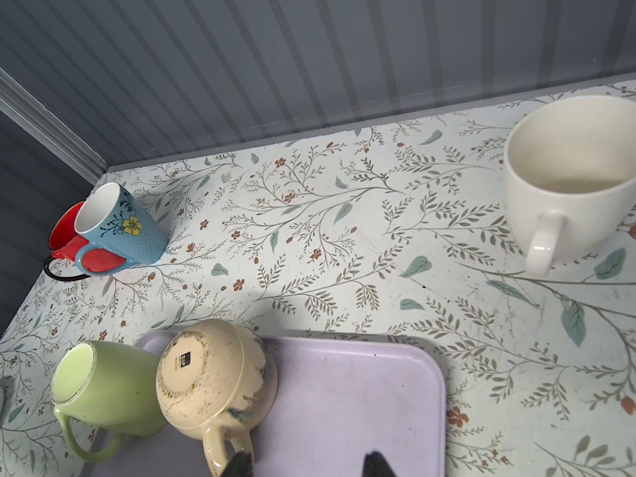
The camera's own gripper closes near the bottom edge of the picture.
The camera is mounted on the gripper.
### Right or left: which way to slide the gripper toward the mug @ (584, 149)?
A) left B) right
B)

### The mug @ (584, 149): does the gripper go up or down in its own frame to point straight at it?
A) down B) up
B)

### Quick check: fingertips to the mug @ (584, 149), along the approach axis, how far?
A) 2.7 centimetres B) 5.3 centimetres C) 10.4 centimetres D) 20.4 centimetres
D)

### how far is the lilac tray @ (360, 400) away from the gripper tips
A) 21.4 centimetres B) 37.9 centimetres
A)

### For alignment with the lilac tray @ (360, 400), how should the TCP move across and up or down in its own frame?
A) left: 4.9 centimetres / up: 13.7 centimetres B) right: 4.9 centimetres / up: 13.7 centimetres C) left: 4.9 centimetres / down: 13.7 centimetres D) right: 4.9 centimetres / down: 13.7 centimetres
D)

